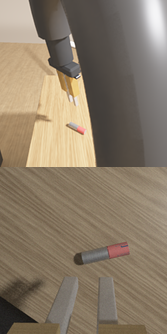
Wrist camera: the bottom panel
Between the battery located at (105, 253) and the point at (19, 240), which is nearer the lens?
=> The battery located at (105, 253).
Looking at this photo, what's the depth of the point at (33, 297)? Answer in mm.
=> About 252 millimetres.
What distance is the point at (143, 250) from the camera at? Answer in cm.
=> About 22.2 centimetres.
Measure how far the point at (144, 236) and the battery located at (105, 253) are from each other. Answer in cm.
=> About 6.3 centimetres.
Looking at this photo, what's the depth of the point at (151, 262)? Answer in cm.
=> About 22.2 centimetres.
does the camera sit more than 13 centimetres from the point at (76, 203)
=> Yes.
